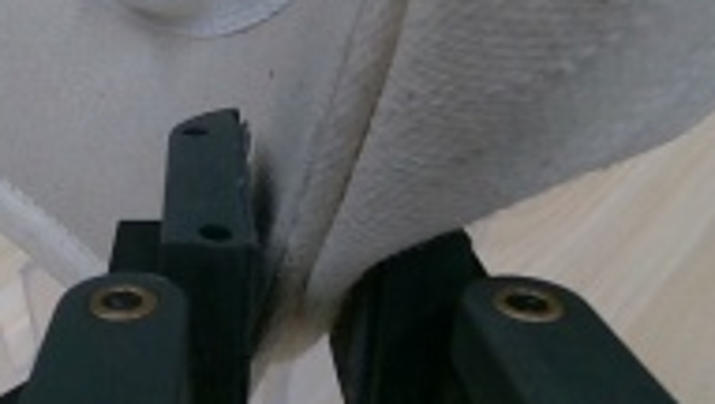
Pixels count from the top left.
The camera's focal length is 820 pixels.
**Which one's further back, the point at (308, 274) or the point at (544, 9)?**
point at (308, 274)

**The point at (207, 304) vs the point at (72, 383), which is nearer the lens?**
point at (72, 383)

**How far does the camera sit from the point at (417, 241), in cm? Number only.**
8.7

